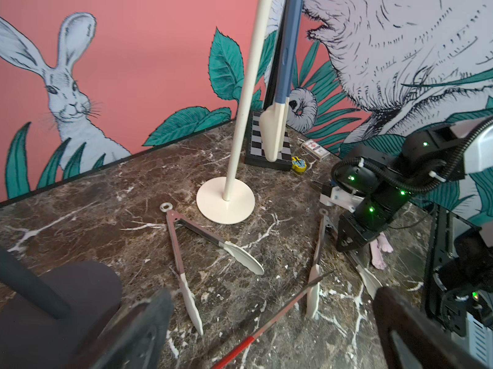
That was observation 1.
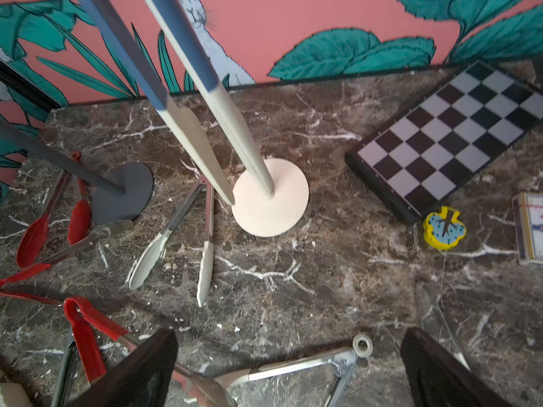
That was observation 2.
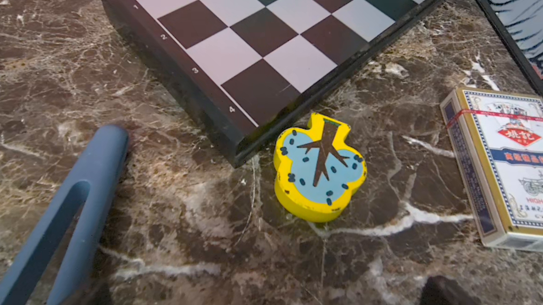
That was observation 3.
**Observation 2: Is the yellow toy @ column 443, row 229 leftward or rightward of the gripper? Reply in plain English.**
Right, judging by the image.

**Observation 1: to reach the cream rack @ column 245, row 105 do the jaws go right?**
No.

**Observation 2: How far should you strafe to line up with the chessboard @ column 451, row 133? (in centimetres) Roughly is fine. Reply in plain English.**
Looks like 25 cm right.

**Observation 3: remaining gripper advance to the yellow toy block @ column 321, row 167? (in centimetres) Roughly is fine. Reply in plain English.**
Estimated 7 cm.

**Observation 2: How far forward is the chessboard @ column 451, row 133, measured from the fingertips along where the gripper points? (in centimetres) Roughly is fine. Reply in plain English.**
30 cm more.

